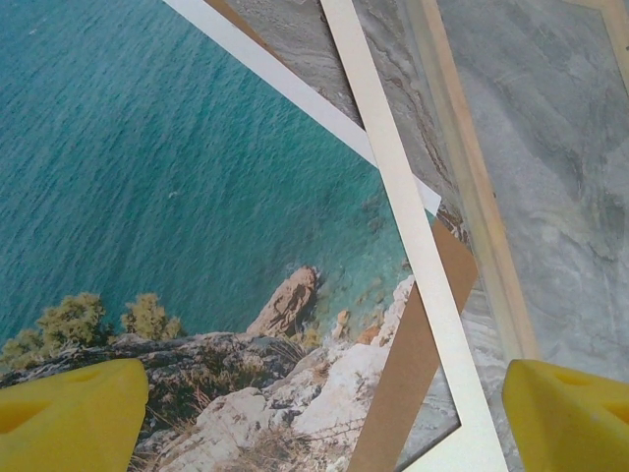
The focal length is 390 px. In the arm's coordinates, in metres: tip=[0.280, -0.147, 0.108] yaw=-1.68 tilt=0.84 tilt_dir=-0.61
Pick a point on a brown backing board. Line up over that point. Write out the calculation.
Brown backing board: at (413, 365)
Where the gripper would land: (227, 363)
Gap right in the picture ≈ 0.106 m
Gap up in the picture ≈ -0.003 m
Picture right, in the arm's axes = (cos(yaw), sin(yaw)) = (cos(-1.68), sin(-1.68)) = (-0.109, -0.994)
Picture up, in the arm's axes = (-sin(yaw), cos(yaw)) = (0.994, -0.109)
Move = gap right × picture right + gap up × picture up = 0.106 × (-0.109, -0.994) + (-0.003) × (0.994, -0.109) = (-0.015, -0.105) m
Target = tip + move = (0.280, -0.147) + (-0.015, -0.105) = (0.265, -0.252) m
Distance to move = √((-0.015)² + (-0.105)²) = 0.106 m
Lined up before moving (within 0.02 m)? 0.106 ≥ 0.02, so no
